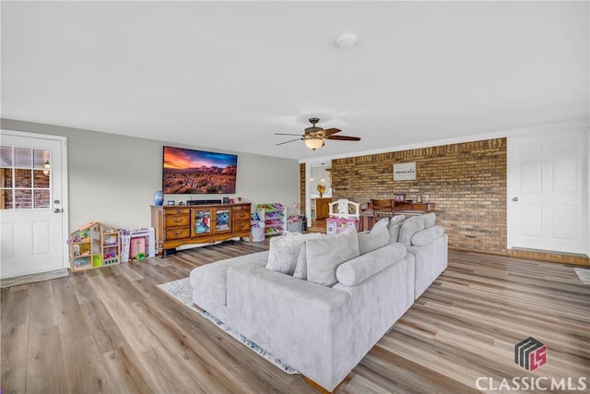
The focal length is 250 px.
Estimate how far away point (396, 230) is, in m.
3.041
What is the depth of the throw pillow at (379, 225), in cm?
293.0
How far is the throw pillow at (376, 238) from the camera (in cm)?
239.6
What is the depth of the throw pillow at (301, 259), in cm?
192.8
